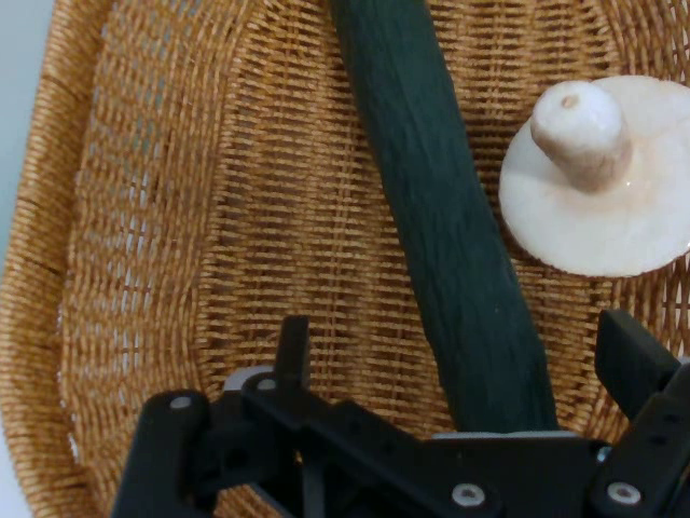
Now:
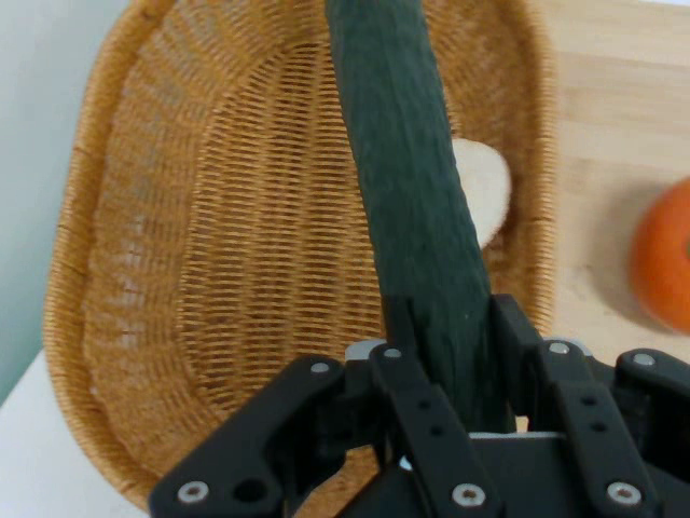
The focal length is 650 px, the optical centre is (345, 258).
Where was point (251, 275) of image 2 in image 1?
[305, 270]
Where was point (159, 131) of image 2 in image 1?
[171, 53]
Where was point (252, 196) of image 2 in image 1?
[306, 154]
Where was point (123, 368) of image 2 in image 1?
[121, 404]
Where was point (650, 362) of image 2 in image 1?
out of view
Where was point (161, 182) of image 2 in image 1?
[174, 129]
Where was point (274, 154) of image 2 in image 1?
[337, 93]
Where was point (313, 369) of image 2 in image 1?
on the gripper
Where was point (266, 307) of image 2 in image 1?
[326, 316]
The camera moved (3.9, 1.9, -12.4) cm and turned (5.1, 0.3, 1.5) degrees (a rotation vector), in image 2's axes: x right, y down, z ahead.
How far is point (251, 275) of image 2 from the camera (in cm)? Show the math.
Same point in image 1: (305, 270)
Lens distortion: small
Corrected for the turn = (305, 270) rotated by (-5.1, -0.3, -1.5) degrees = (302, 329)
Disparity in y = 329 − 275 = 54 px
Pixels from centre = 329 − 258 = 71 px
Depth = (focal length × move down − pixels from centre × move ahead) / disparity = (650 × 1.9 − 71 × (-12.4)) / 54 = (1235 − (-880.4)) / 54 = 2115.4 / 54 = 39.2 cm
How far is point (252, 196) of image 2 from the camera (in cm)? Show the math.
Same point in image 1: (306, 154)
Lens distortion: small
Corrected for the turn = (306, 154) rotated by (-5.1, -0.3, -1.5) degrees = (301, 214)
Disparity in x = 301 − 252 = 49 px
Pixels from centre = 301 − 345 = -44 px
Depth = (focal length × move right − pixels from centre × move ahead) / disparity = (650 × 3.9 − (-44) × (-12.4)) / 49 = (2535 − 545.6) / 49 = 1989.4 / 49 = 40.6 cm
